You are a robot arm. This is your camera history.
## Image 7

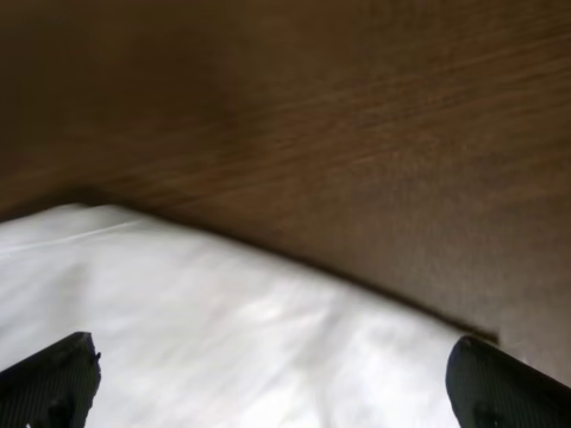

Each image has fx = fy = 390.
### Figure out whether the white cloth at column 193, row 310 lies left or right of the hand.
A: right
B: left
B

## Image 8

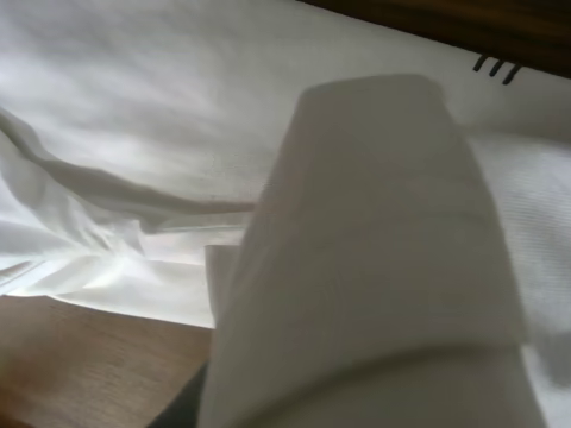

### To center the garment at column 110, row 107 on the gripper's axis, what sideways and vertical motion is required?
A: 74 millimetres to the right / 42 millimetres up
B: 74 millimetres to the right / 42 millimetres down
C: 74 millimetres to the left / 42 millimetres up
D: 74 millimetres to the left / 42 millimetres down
C

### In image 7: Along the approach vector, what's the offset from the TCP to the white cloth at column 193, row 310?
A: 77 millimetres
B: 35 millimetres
A

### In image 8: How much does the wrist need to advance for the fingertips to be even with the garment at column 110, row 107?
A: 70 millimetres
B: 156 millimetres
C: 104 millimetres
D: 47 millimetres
C

